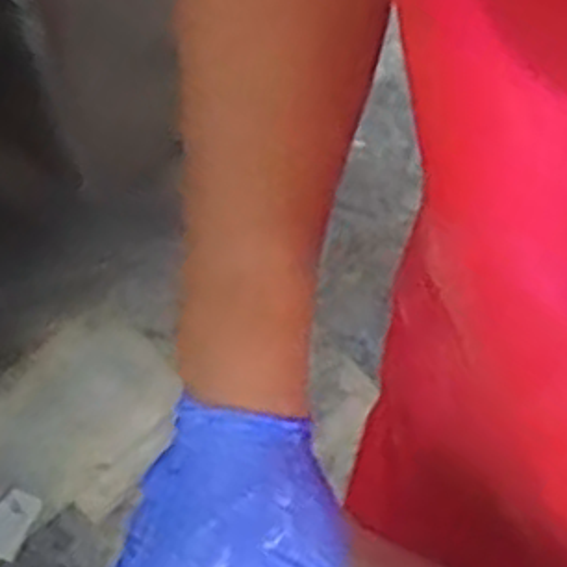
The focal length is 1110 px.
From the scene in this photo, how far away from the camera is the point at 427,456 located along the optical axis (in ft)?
2.682

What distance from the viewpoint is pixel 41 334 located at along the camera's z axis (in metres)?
1.543

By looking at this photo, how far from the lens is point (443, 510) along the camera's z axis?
846mm

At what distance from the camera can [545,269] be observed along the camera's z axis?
35.0cm

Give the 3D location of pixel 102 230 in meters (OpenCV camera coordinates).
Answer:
(-0.256, -0.075, 1.564)

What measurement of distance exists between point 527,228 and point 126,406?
3.893ft

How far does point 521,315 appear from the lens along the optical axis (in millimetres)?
398

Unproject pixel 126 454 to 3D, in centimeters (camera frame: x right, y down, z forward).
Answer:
(-20.5, 22.3, 146.4)

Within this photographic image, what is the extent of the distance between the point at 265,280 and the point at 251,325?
0.062 feet

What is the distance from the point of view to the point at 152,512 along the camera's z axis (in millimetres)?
469

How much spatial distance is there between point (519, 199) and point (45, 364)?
1.264 meters

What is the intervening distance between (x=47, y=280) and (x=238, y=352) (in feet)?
3.709

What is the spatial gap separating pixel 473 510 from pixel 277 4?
447 mm

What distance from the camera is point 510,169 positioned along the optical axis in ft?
1.072

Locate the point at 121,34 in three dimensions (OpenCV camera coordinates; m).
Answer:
(-0.166, -0.255, 1.120)

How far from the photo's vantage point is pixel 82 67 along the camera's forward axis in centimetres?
109.7

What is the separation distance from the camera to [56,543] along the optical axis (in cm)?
140.6
